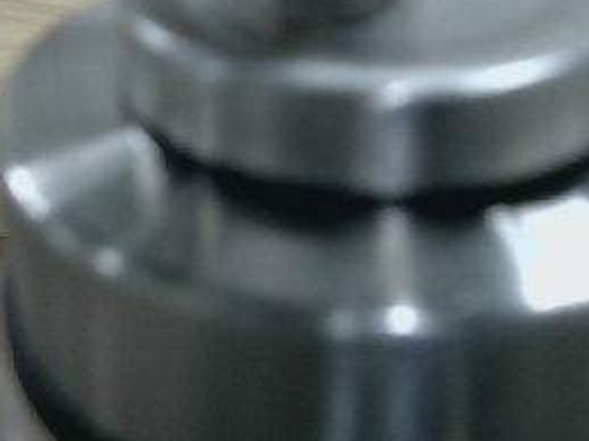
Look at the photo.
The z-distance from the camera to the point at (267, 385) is two hundred thirty-five millimetres.
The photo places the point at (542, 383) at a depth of two hundred fifty-one millimetres.
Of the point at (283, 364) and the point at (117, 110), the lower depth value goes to the point at (283, 364).
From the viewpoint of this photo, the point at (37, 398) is two hundred seventy-one millimetres away.
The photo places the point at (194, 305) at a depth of two hundred thirty-five millimetres.
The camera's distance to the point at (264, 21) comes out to two hundred sixty-five millimetres.
